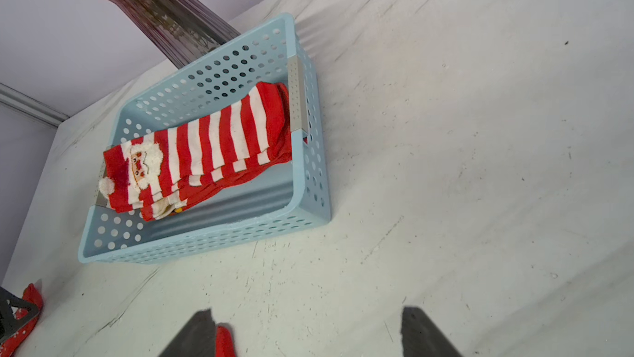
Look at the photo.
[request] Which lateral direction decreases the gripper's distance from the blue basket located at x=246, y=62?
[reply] left
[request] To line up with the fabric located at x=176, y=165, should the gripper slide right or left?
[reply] left
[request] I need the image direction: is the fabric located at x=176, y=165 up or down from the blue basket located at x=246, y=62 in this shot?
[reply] down
